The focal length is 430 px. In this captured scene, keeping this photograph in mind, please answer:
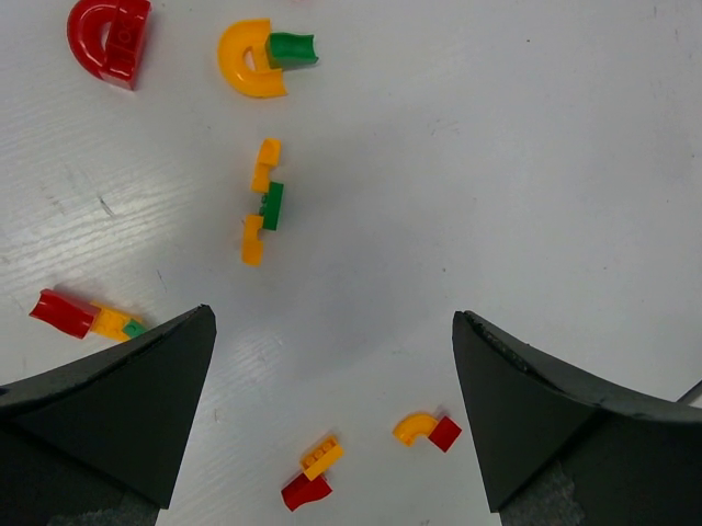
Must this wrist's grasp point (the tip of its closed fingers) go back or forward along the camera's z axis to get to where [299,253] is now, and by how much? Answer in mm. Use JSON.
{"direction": "forward", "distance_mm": 160}

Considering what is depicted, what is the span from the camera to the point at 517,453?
94 millimetres

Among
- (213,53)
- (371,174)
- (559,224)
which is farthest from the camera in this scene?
(559,224)

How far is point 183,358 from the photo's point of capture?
124mm

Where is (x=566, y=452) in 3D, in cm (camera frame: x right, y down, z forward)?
(3.7, 3.2, 7.2)

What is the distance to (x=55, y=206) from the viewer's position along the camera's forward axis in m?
0.25

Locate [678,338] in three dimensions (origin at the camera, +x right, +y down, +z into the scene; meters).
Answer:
(0.362, 0.080, 0.467)

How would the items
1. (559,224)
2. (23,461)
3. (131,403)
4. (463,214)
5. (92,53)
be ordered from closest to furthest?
(23,461), (131,403), (92,53), (463,214), (559,224)

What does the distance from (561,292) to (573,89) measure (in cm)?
18.4

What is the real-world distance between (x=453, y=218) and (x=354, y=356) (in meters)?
0.14

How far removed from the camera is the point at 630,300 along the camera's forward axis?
434 mm

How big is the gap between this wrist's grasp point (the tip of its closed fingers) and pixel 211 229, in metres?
0.17

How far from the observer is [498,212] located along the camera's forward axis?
1.200 feet

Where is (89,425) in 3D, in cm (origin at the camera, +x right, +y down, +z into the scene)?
(-4.9, 3.0, 8.0)

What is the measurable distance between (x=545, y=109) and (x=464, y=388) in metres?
0.32

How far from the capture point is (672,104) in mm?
427

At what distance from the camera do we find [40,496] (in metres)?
0.07

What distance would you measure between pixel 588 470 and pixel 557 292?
0.37 m

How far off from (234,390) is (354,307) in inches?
4.17

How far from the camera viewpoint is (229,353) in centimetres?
29.9

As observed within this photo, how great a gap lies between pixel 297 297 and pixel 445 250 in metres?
0.13

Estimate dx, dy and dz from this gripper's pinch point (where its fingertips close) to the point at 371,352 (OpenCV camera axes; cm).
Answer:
(2.3, 5.0, 18.8)

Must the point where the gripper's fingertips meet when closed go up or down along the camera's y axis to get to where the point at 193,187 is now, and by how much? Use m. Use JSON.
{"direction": "up", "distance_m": 0.069}

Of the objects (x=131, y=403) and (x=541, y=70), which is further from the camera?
(x=541, y=70)

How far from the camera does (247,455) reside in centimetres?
31.1

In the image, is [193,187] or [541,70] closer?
[193,187]

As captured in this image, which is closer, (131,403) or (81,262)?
(131,403)
